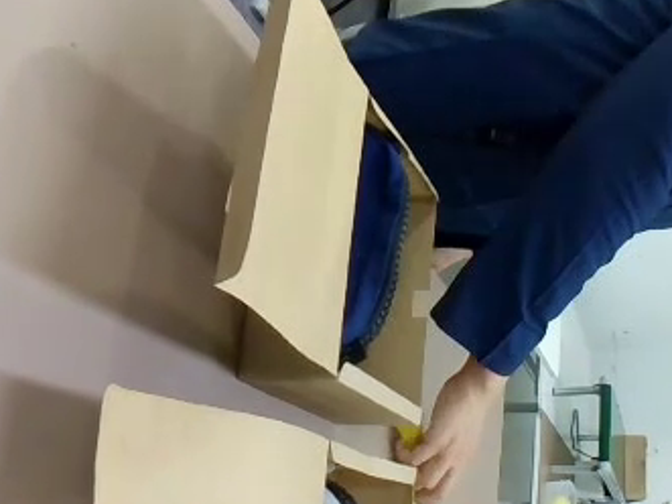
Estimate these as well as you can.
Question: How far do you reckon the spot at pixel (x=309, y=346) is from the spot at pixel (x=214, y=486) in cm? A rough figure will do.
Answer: 12 centimetres.

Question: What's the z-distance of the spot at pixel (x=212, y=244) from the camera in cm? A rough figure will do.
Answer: 54 centimetres.

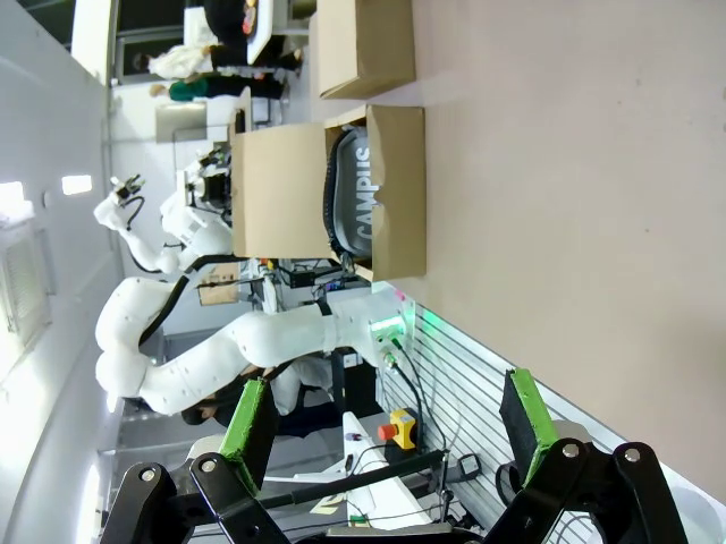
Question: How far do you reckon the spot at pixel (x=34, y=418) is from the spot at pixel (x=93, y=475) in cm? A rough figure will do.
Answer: 117 centimetres.

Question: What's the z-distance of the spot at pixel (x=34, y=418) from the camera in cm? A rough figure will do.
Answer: 209 centimetres.

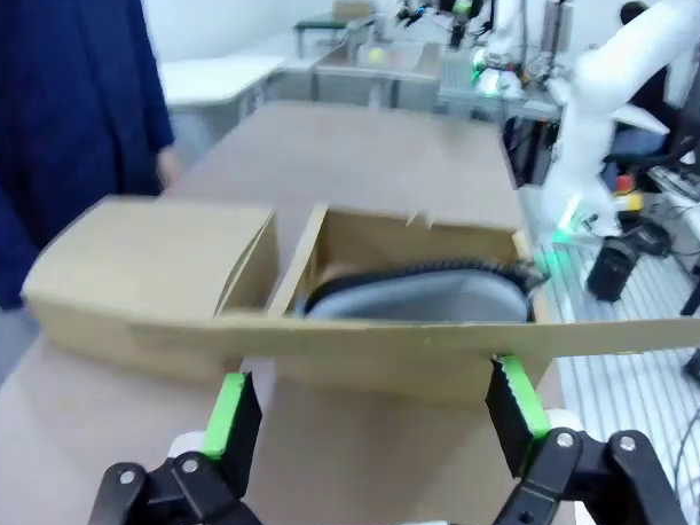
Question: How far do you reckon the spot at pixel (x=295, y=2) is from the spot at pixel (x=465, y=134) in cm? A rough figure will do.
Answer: 289 centimetres.

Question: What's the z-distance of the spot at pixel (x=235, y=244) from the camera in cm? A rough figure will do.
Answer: 40 centimetres.

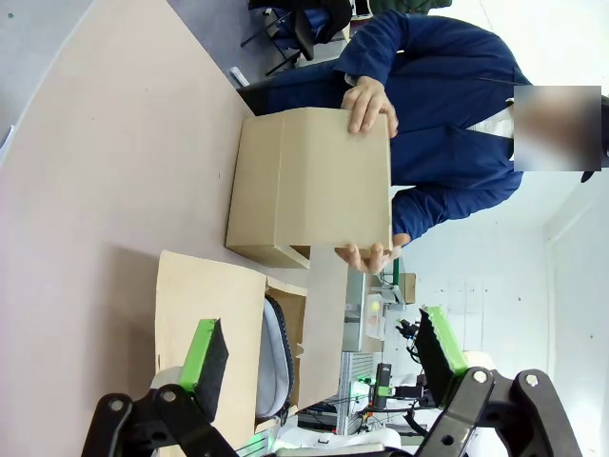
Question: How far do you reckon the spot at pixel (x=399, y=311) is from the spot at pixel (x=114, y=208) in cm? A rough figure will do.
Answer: 321 centimetres.

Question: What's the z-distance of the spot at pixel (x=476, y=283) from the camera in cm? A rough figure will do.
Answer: 331 centimetres.

